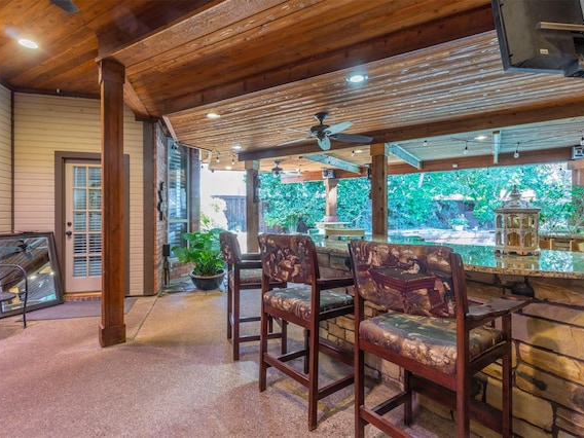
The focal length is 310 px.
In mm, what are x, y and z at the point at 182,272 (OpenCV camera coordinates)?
(-2115, 1041, 5910)

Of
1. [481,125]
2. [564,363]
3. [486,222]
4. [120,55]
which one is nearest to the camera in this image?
[564,363]

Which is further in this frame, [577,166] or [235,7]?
[577,166]

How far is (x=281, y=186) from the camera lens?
1277 cm

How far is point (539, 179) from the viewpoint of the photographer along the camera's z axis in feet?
37.7

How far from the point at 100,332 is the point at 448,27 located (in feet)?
12.5

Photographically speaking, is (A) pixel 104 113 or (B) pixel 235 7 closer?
(B) pixel 235 7

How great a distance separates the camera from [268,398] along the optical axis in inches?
78.9

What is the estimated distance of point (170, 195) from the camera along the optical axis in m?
5.46

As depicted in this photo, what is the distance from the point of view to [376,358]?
2.26 meters

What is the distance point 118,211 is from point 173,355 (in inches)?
53.8

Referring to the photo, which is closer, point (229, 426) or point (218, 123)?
point (229, 426)

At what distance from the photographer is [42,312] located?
12.0 feet

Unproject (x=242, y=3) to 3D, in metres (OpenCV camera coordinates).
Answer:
(-0.32, -1.37, 1.95)

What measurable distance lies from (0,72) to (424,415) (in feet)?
17.7

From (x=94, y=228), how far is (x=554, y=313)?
4935mm

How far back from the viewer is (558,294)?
1473mm

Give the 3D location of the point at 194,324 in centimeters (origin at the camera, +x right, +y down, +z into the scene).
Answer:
(-106, 115, 335)

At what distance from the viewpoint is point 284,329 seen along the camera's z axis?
8.30 feet

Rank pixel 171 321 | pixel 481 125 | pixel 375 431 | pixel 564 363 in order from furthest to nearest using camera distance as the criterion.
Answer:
pixel 481 125
pixel 171 321
pixel 375 431
pixel 564 363

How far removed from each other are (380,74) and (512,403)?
2618 mm

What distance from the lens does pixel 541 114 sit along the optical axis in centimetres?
385

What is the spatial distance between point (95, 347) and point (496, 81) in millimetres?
4516
